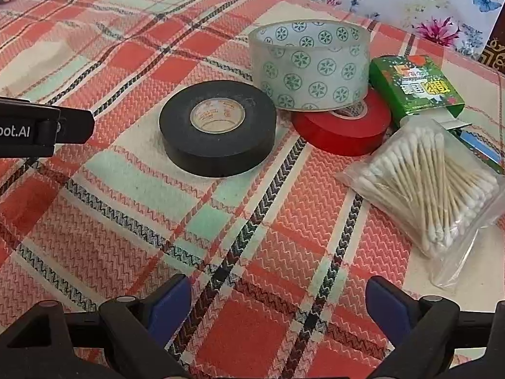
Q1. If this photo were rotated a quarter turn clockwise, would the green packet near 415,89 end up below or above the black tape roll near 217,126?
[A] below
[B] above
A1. A

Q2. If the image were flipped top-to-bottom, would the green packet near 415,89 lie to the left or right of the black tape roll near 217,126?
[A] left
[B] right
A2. B

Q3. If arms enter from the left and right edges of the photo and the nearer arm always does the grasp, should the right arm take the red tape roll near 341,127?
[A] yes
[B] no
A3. A

